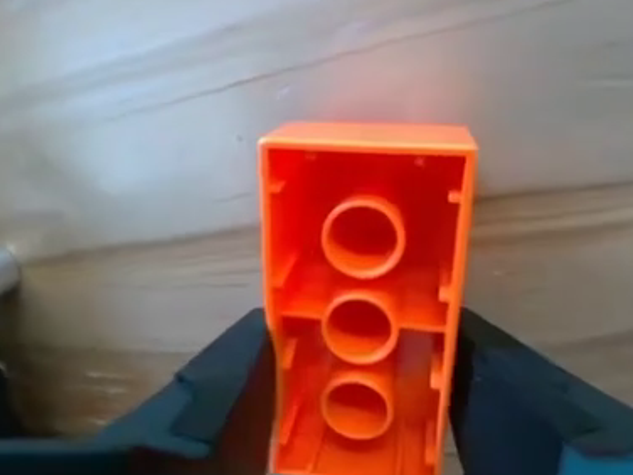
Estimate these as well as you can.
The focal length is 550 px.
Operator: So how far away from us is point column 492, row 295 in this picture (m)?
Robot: 0.103 m
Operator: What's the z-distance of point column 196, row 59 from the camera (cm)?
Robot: 10.4 cm
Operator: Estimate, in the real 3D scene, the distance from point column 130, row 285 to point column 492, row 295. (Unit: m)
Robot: 0.080 m
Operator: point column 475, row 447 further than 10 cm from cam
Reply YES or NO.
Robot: NO
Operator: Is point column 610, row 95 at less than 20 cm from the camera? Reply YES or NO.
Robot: YES
